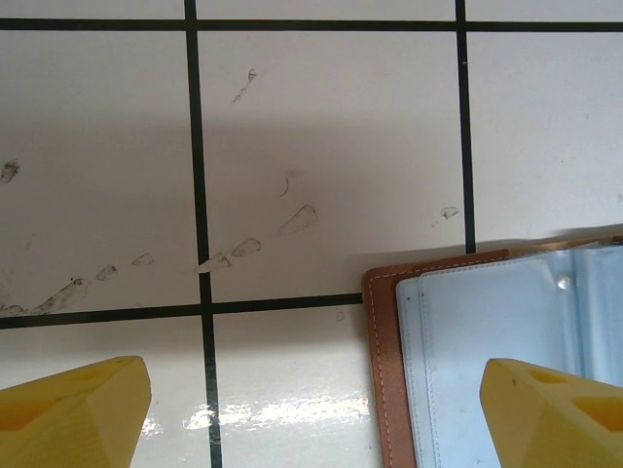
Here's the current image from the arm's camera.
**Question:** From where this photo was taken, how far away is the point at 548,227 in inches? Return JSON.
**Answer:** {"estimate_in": 5.9}

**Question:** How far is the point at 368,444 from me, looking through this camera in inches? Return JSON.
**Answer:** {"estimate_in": 5.7}

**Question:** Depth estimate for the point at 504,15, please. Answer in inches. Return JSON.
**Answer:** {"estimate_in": 5.8}

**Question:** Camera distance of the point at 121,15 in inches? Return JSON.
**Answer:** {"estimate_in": 5.2}

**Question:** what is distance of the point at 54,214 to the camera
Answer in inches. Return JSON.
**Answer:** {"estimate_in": 5.2}

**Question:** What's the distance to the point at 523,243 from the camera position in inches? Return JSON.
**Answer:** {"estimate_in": 5.9}

